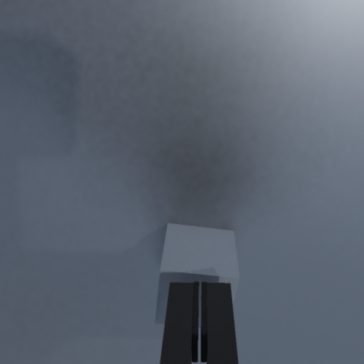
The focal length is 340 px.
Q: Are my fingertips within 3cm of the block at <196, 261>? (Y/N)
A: Y.
